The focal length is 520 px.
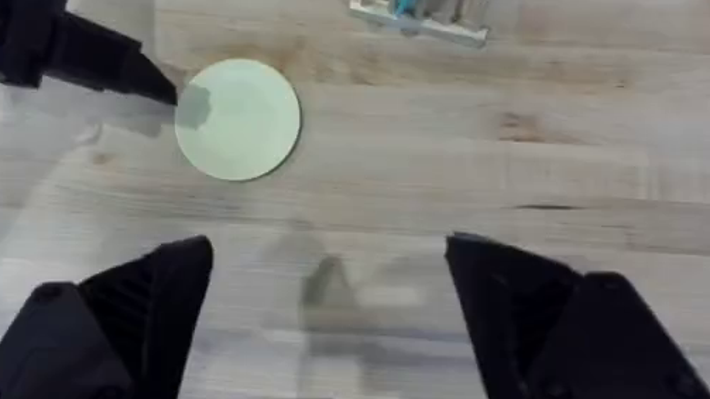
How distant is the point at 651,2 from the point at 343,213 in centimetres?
34.4

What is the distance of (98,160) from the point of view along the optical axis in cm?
46.6

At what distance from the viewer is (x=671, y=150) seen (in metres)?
0.47

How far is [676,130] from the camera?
1.556 feet

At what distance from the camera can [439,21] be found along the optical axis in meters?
0.47

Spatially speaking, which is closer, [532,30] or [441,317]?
[441,317]

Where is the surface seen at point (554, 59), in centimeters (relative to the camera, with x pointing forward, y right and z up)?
(48.4, 18.0, 12.7)

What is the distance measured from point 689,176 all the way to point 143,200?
48.4cm

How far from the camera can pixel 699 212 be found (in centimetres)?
46.2

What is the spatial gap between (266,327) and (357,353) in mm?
82

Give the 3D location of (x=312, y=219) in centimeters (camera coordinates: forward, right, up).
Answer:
(45.9, -3.8, -1.8)

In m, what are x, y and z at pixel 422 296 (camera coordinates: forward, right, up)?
(0.449, 0.058, -0.084)

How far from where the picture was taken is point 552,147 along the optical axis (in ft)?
1.54

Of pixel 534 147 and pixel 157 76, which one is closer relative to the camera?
pixel 157 76

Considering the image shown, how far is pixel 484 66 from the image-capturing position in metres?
0.48

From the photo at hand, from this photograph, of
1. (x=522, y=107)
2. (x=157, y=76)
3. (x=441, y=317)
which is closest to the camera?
(x=157, y=76)

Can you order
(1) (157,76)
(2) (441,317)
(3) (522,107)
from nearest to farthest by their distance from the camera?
(1) (157,76) < (2) (441,317) < (3) (522,107)

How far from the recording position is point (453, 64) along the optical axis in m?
0.48

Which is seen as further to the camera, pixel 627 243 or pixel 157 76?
pixel 627 243

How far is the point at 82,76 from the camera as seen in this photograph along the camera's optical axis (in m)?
0.33

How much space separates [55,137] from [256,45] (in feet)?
0.68

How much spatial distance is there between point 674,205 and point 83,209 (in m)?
0.52

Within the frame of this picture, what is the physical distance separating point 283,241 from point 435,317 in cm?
14.8
